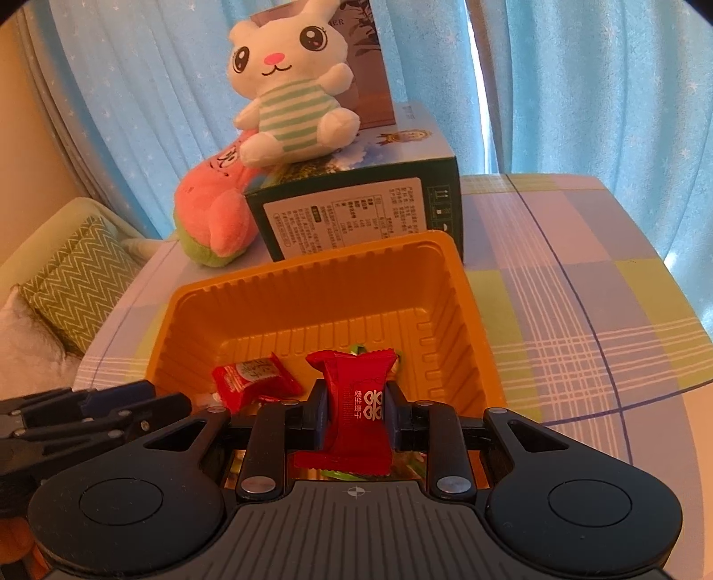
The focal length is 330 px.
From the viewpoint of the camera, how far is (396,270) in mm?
278

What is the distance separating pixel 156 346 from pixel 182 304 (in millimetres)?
52

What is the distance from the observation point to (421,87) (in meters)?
0.422

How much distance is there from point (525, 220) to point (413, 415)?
0.366 meters

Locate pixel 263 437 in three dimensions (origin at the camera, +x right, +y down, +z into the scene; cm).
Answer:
(-2.2, 3.1, 7.4)

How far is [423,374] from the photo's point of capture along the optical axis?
0.852 feet

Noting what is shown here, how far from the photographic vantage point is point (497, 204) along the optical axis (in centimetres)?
40.6

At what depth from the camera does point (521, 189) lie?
42.3cm

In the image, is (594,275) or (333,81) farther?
(594,275)

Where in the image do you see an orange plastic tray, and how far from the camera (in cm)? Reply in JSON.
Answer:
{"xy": [312, 303], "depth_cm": 30.1}

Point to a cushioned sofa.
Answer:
[66, 276]

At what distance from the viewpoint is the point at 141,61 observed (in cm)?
55.2

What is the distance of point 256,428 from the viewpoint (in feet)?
0.255

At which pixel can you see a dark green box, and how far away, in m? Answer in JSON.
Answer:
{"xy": [356, 210], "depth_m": 0.298}

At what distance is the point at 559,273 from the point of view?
0.302 metres

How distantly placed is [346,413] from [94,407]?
0.157 metres

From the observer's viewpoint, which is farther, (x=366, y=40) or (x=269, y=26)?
(x=366, y=40)

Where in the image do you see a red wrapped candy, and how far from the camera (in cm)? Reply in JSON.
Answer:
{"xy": [356, 405], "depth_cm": 12.4}

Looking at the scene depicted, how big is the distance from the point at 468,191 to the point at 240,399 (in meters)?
0.404

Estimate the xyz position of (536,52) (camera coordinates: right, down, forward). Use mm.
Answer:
(298, -420, 364)

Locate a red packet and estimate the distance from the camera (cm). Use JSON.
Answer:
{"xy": [251, 379], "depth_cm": 25.1}

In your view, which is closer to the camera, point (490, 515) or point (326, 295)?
point (490, 515)
